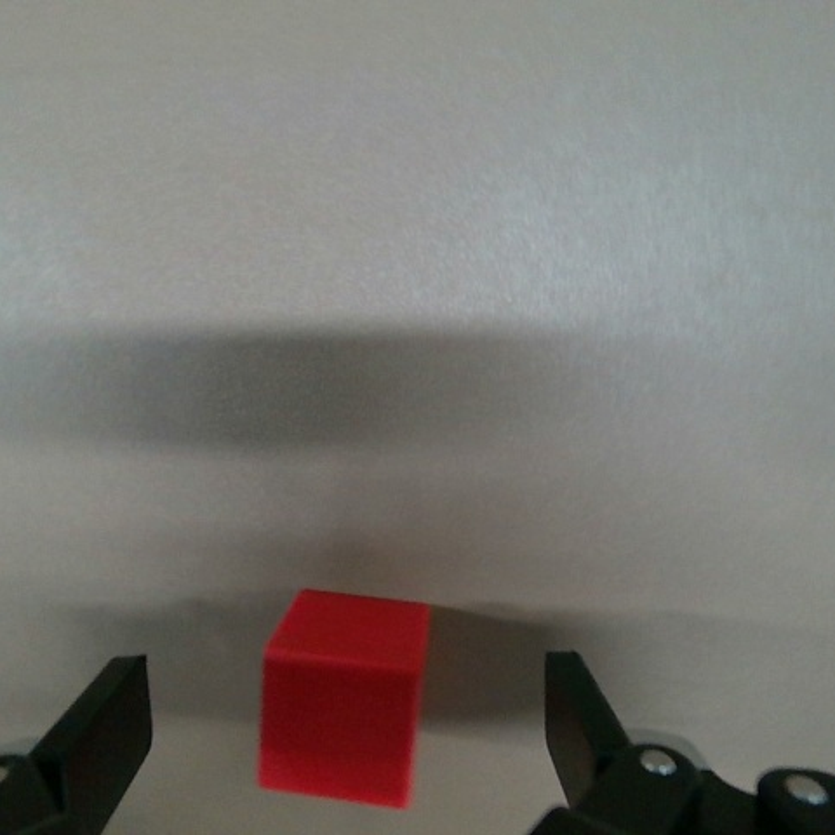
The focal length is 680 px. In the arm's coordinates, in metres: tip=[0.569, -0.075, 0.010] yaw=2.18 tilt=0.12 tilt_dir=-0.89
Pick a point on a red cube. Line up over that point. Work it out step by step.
Red cube: pixel (347, 721)
Spot straight below the gripper: (347, 665)
Offset right in the picture ≈ 0.003 m
Offset up in the picture ≈ -0.001 m
Picture right, in the arm's axes = (cos(yaw), sin(yaw)) = (cos(2.18), sin(2.18)) = (-0.572, 0.820)
Picture up, in the arm's axes = (-sin(yaw), cos(yaw)) = (-0.820, -0.572)
Move = offset right × picture right + offset up × picture up = 0.003 × (-0.572, 0.820) + (-0.001) × (-0.820, -0.572) = (-0.001, 0.003) m
Goal = tip + move = (0.569, -0.075) + (-0.001, 0.003) = (0.568, -0.072) m
Length of the move = √((-0.001)² + 0.003²) = 0.003 m
Lined up already (within 0.02 m)? 0.003 < 0.02, so yes
